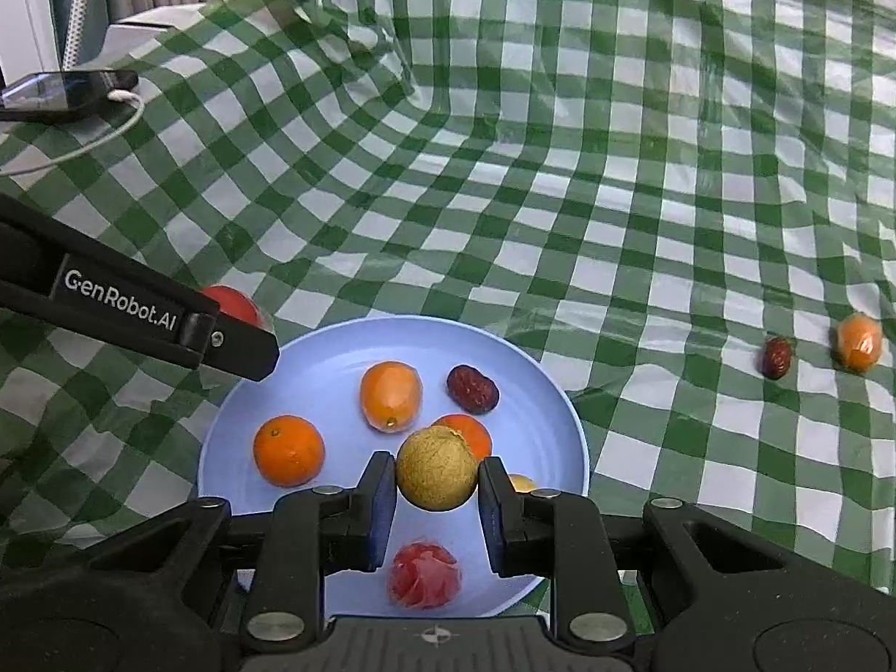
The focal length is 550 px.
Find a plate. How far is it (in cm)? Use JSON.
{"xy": [539, 392], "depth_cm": 30.4}
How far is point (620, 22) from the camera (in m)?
0.497
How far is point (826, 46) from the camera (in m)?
0.413
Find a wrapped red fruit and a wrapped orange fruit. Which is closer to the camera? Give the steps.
Wrapped red fruit: at (425, 575), depth: about 22.0 cm
Wrapped orange fruit: at (390, 395), depth: about 29.3 cm
Comparison: 22.0 < 29.3
Closer to the camera: wrapped red fruit
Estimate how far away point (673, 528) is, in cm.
8.1
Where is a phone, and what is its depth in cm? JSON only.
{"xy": [56, 95], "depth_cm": 31.5}
